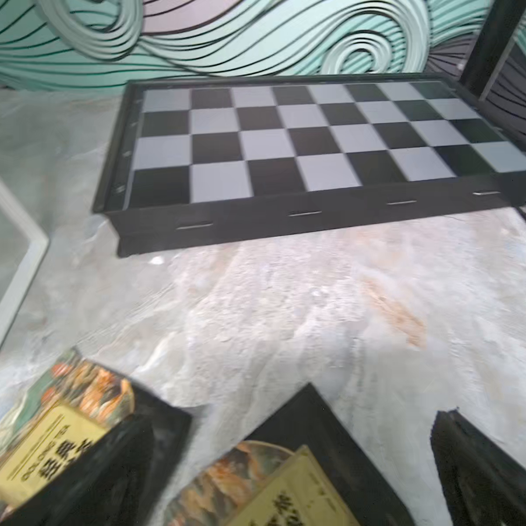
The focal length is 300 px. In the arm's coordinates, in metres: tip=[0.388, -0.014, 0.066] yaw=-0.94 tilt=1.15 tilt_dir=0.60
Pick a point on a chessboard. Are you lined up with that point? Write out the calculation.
Chessboard: at (234, 156)
Going straight down, the gripper lands at: (280, 457)
Offset right in the image ≈ -0.041 m
Offset up in the image ≈ 0.176 m
Image right, in the arm's axes = (cos(yaw), sin(yaw)) = (cos(-0.94), sin(-0.94)) = (0.590, -0.808)
Image up, in the arm's axes = (-sin(yaw), cos(yaw)) = (0.808, 0.590)
Move = offset right × image right + offset up × image up = -0.041 × (0.590, -0.808) + 0.176 × (0.808, 0.590) = (0.118, 0.137) m
New position = tip + move = (0.388, -0.014) + (0.118, 0.137) = (0.506, 0.123) m
Distance to move = √(0.118² + 0.137²) = 0.181 m
Lined up (within 0.02 m)? 0.181 ≥ 0.02, so no
